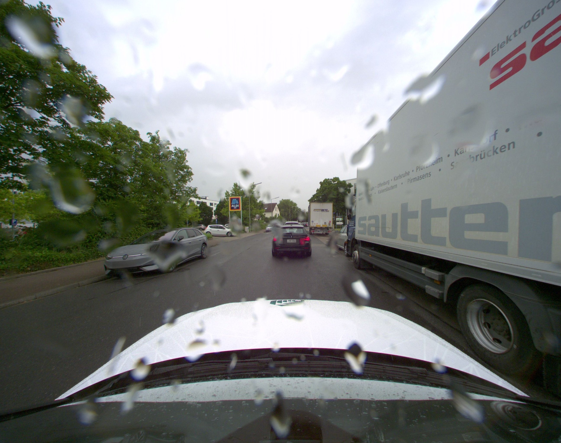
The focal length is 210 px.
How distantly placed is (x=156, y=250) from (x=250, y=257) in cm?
363

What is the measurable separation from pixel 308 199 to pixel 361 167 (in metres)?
51.4

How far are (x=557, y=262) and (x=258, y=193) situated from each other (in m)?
47.5

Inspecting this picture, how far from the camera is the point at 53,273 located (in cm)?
692

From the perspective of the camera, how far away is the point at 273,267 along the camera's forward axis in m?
8.49

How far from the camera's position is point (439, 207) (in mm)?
2875

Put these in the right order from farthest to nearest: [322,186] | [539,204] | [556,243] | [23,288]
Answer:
[322,186]
[23,288]
[539,204]
[556,243]

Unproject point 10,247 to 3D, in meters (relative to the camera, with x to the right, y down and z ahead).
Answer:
(-9.95, 0.97, 7.64)

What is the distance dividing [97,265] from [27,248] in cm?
231

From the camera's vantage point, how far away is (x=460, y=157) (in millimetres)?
2541

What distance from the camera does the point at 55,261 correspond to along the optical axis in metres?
7.60

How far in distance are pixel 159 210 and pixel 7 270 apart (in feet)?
28.4

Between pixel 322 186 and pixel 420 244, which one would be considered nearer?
pixel 420 244

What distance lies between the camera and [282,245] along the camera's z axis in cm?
873

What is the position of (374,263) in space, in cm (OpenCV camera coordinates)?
(229, 109, 533)

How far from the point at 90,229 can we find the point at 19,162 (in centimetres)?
345

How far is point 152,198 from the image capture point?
43.5 ft

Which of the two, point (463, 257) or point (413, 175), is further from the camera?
point (413, 175)

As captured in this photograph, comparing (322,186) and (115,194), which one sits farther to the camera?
(322,186)

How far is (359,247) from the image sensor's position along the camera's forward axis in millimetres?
6527

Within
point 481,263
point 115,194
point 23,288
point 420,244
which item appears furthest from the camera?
point 115,194

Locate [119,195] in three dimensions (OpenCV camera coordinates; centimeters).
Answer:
(-882, -133, 1123)

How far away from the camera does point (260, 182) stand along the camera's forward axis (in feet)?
125
